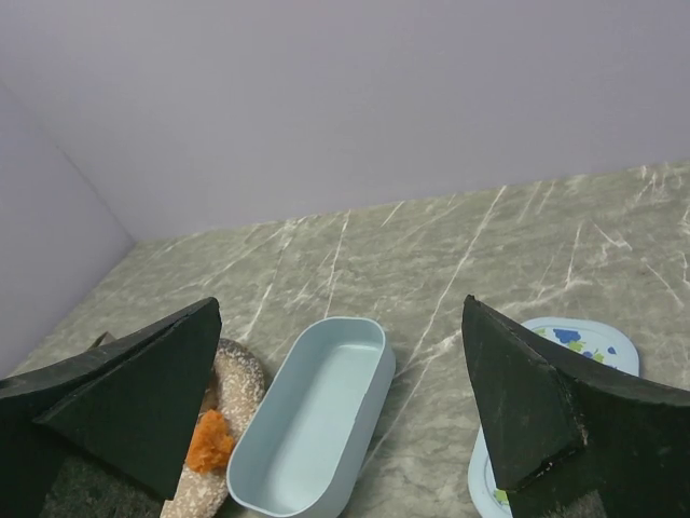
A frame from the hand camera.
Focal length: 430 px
How much do the fingers need to go left or right to get in line with the pale-blue oval tub at (295,461)?
(A) right by 0.046 m (B) left by 0.046 m
(B)
Where along the depth axis is the pale-blue oval tub at (295,461), counting from the camera?
(A) 0.611 m (B) 0.375 m (C) 0.994 m (D) 0.231 m
(B)
